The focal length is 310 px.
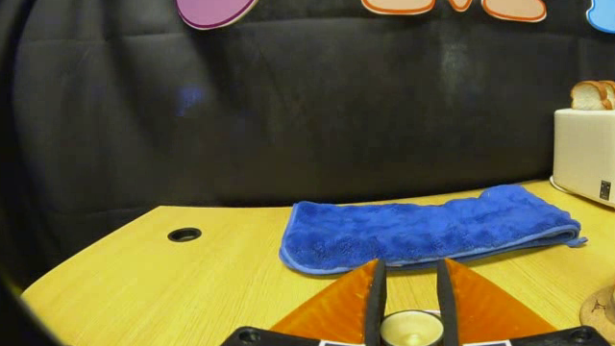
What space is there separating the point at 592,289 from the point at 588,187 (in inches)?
9.87

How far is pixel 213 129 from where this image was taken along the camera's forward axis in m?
0.509

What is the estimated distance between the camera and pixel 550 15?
34.8cm

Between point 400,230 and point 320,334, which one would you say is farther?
point 400,230

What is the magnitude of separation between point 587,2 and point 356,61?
1.644 ft

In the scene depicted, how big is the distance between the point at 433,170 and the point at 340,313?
0.425m

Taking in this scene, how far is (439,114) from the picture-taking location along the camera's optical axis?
44.2 cm

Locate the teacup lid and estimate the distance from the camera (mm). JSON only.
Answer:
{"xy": [411, 333], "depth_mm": 104}

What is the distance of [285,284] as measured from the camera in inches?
11.70

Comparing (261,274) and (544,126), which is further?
(544,126)

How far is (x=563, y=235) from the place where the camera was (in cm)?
24.3

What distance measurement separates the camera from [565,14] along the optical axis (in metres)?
0.340

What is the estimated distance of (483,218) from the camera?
299mm

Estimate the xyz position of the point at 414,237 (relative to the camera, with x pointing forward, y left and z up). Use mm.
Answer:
(284, -101, -75)

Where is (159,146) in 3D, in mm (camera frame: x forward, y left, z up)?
(533, 286, 42)

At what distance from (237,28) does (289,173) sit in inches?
11.16

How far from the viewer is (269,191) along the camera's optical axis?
1.764ft

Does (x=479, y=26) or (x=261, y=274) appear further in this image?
(x=479, y=26)
